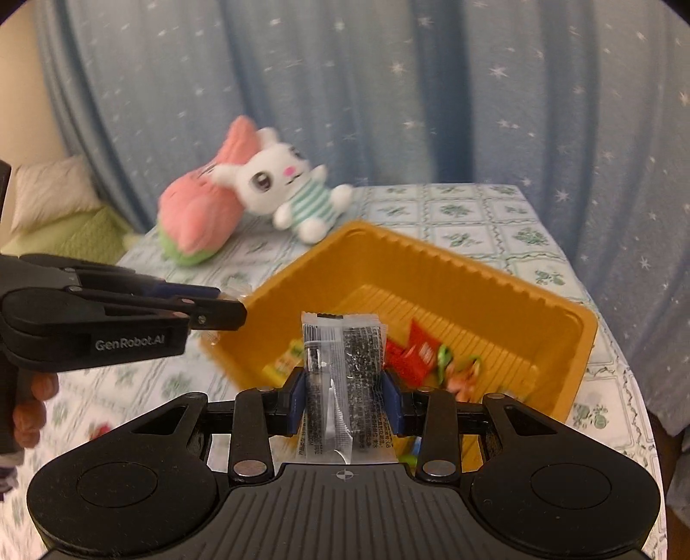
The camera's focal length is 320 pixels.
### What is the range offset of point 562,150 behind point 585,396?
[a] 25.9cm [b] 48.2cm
a

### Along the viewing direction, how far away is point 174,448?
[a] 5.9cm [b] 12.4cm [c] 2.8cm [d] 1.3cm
a

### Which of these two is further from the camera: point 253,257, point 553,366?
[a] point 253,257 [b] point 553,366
a

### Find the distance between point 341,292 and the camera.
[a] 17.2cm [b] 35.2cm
b

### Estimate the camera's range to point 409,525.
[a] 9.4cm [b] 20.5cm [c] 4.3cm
c

